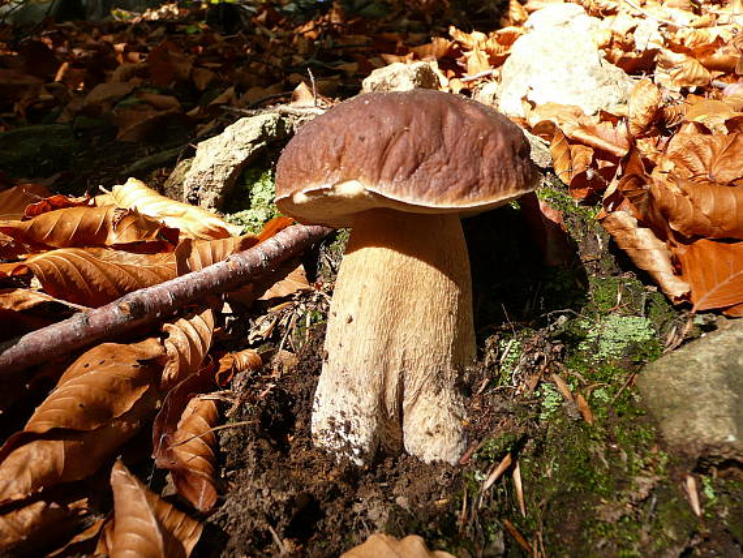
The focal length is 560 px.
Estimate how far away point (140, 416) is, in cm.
22.3
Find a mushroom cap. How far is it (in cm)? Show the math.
Location: (402, 158)
Opposite edges: (276, 168), (527, 147)
Apparent size = √((527 - 276)² + (168 - 147)²) = 252 px
Physical size ≈ 8.8 cm
Depth = focal length × physical size / apparent size = 560 × 8.8 / 252 = 19.6 cm
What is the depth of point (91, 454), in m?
0.21
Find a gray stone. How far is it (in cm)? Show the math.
Location: (561, 65)
Opposite edges: (509, 56), (632, 82)
Apparent size = √((632 - 509)² + (82 - 56)²) = 126 px
Physical size ≈ 8.8 cm
Depth = focal length × physical size / apparent size = 560 × 8.8 / 126 = 39.1 cm
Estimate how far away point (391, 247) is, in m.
0.23
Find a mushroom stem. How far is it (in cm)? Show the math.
Location: (398, 339)
Opposite edges: (369, 459), (413, 214)
Apparent size = √((413 - 369)² + (459 - 214)²) = 249 px
Physical size ≈ 10.2 cm
Depth = focal length × physical size / apparent size = 560 × 10.2 / 249 = 22.9 cm
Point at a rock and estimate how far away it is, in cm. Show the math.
Location: (700, 395)
Opposite edges: (698, 459), (705, 335)
Apparent size = √((705 - 698)² + (459 - 335)²) = 124 px
Physical size ≈ 4.7 cm
Depth = focal length × physical size / apparent size = 560 × 4.7 / 124 = 21.2 cm
